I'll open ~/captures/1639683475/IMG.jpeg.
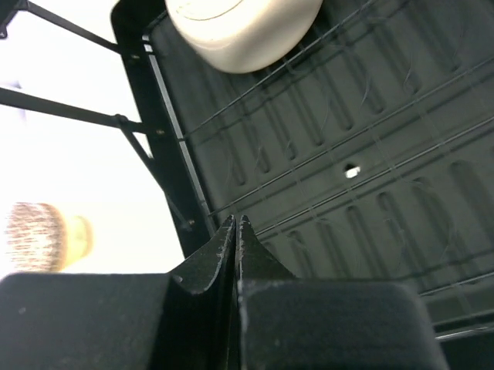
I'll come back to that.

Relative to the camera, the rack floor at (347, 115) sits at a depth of eleven inches.
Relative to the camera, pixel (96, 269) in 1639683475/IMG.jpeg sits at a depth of nineteen inches.
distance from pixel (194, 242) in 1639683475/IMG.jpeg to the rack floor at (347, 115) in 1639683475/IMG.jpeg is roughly seven inches
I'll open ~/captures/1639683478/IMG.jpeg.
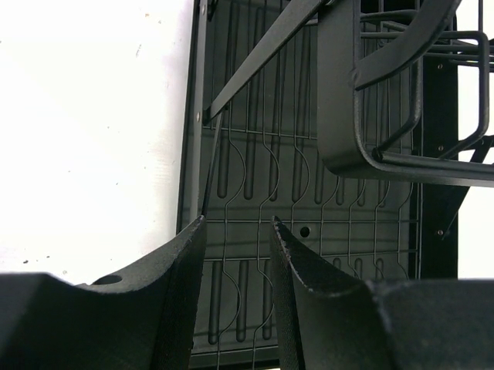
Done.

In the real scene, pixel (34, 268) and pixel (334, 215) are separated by thirteen inches, point to point.
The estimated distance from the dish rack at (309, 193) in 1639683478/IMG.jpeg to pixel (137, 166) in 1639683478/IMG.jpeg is eight inches.
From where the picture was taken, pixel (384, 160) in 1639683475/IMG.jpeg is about ten inches away.
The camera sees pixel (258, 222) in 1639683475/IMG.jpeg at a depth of twelve inches.
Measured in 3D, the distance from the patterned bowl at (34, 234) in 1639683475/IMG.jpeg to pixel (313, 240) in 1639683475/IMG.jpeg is fifteen inches.
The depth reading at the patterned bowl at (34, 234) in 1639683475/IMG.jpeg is sixteen inches.
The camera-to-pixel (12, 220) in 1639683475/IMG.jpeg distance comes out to seventeen inches.
